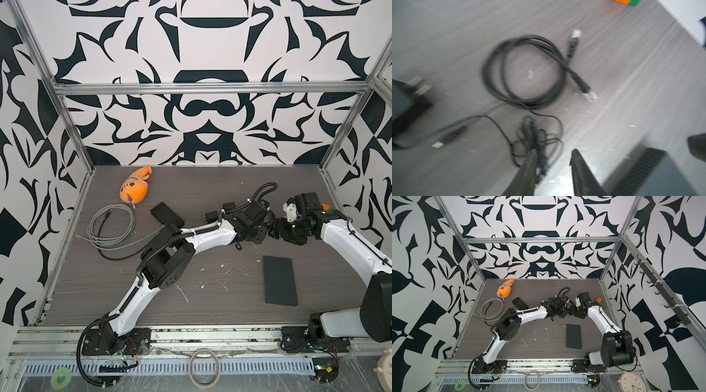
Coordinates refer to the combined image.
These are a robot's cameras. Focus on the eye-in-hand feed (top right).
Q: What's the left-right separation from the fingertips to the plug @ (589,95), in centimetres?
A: right 5.6 cm
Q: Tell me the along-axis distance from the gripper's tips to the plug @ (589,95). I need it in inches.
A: 3.1 in
